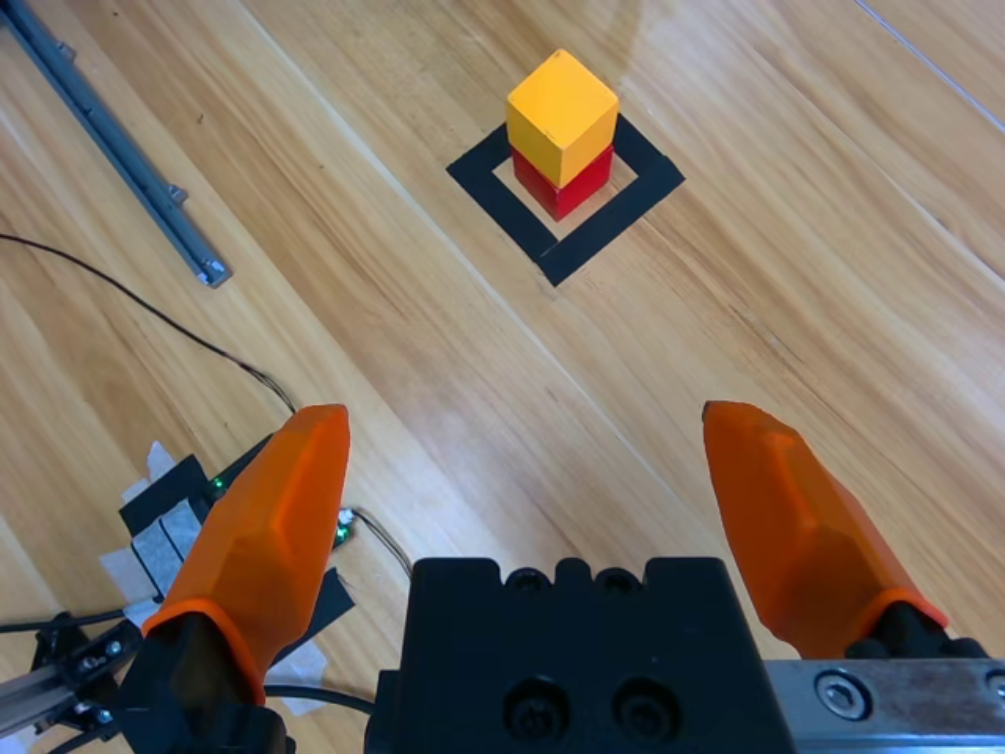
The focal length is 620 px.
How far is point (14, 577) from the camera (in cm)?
36.2
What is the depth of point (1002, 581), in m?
0.321
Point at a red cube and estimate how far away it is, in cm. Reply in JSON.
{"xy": [562, 200], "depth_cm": 34.5}
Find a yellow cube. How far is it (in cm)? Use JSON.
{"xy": [562, 110], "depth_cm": 29.3}
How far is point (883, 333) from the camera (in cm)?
34.3
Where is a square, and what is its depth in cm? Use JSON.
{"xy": [657, 176], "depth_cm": 36.7}
